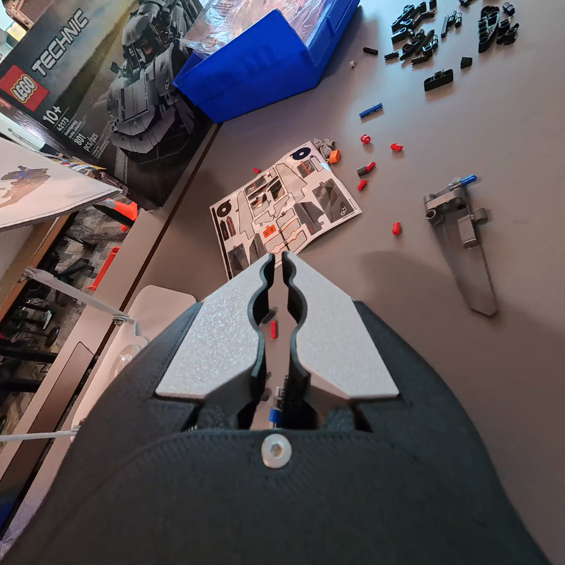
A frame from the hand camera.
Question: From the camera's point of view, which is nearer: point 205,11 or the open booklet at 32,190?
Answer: Closer: the open booklet at 32,190

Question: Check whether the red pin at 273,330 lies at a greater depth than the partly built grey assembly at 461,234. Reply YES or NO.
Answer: YES.

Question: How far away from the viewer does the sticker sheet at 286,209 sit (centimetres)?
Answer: Approximately 27.3 centimetres.

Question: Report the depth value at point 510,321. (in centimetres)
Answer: Maybe 14.1 centimetres.

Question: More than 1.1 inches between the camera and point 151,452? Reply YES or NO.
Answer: YES.

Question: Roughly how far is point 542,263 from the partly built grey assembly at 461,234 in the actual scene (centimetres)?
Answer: Around 4.3 centimetres, point to point.

